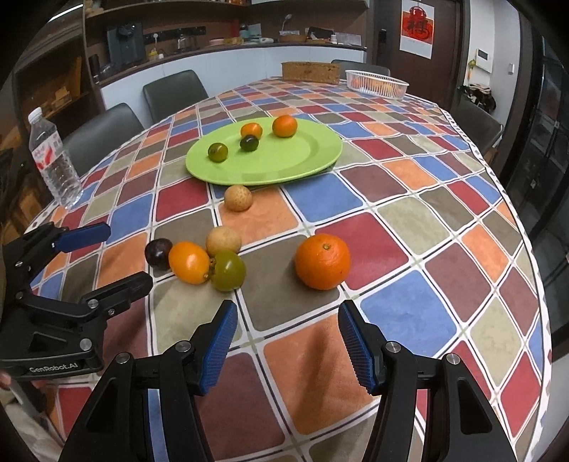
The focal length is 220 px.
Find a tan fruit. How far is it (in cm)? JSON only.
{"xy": [222, 238], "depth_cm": 16.4}
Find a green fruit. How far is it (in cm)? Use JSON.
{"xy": [228, 270], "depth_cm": 14.6}
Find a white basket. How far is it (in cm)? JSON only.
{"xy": [364, 82], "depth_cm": 61.0}
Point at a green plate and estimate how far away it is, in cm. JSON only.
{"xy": [279, 159], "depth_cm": 27.4}
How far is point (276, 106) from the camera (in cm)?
47.2
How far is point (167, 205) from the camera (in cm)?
23.2
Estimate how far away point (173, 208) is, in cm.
22.8
